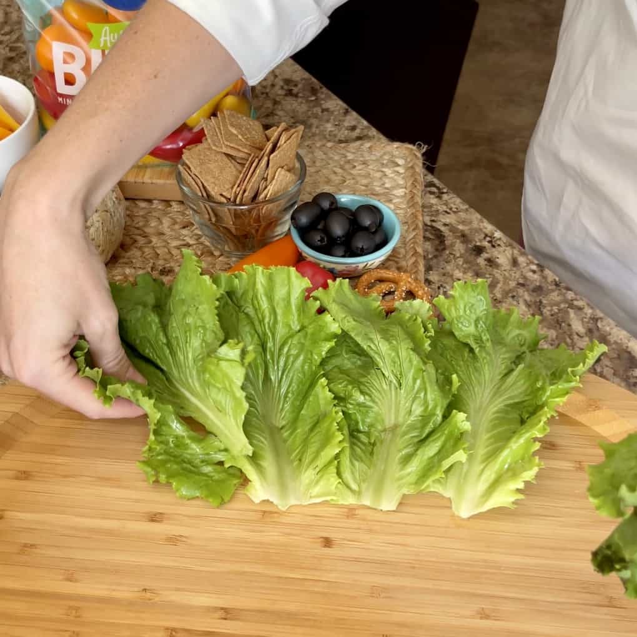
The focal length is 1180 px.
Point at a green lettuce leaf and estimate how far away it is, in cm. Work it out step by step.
Pixel: (283, 385)
Opposite edges: (264, 268), (303, 502)
Size in the image = sqrt((303 - 264)^2 + (502 - 268)^2) = 237 px
True size ≈ 16.3 cm
Distance = focal length * true size / size in the image = 1180 * 16.3 / 237 = 81.2 cm
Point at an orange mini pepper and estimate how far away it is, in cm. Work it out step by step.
Pixel: (271, 255)
Opposite edges: (228, 270), (297, 248)
Size in the image = sqrt((297 - 228)^2 + (270 - 248)^2) = 72 px
True size ≈ 5.7 cm
Distance = focal length * true size / size in the image = 1180 * 5.7 / 72 = 93.4 cm
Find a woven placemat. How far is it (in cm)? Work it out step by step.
Pixel: (323, 172)
Opposite edges: (115, 253), (420, 180)
Size in the image = sqrt((420 - 115)^2 + (253 - 180)^2) = 314 px
True size ≈ 26.5 cm
Distance = focal length * true size / size in the image = 1180 * 26.5 / 314 = 99.6 cm
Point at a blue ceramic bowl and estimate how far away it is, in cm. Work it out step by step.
Pixel: (355, 262)
Opposite edges: (306, 260), (398, 220)
Size in the image = sqrt((398 - 306)^2 + (260 - 220)^2) = 100 px
True size ≈ 7.7 cm
Distance = focal length * true size / size in the image = 1180 * 7.7 / 100 = 90.9 cm
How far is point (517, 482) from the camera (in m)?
0.791
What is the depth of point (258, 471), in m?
0.807
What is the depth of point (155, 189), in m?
0.994
